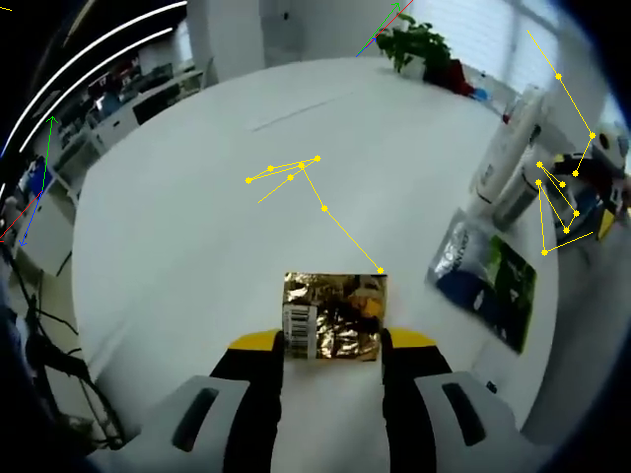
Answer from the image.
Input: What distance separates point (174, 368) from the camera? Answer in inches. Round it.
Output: 5 inches
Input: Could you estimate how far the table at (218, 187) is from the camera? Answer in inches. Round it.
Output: 10 inches
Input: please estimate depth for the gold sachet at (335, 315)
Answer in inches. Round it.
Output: 5 inches
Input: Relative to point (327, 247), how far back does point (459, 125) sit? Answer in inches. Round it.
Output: 8 inches
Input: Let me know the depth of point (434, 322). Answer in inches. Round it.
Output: 6 inches
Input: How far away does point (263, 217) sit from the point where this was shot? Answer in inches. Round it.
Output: 8 inches
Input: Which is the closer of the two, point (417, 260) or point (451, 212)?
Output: point (417, 260)
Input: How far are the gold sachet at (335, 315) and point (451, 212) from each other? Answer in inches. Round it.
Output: 8 inches
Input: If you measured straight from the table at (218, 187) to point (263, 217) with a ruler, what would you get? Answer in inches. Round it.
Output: 4 inches
